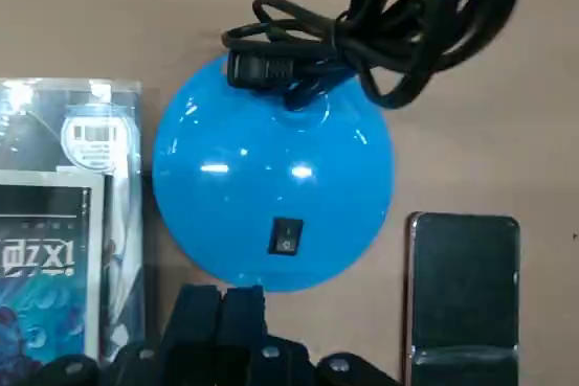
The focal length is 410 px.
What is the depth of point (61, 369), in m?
0.09
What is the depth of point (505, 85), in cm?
26.2
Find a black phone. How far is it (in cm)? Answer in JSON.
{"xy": [464, 293], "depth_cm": 24.7}
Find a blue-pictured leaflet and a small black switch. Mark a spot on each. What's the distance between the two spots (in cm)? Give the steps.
Blue-pictured leaflet: at (3, 240), depth ~ 19.2 cm
Small black switch: at (287, 235), depth ~ 19.9 cm
Difference across the image ~ 13.6 cm
Depth difference = 19.9 - 19.2 = 0.7 cm
Distance = sqrt(difference across the image**2 + depth difference**2) = sqrt(13.6**2 + 0.7**2) = 13.6 cm
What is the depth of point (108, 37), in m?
0.22
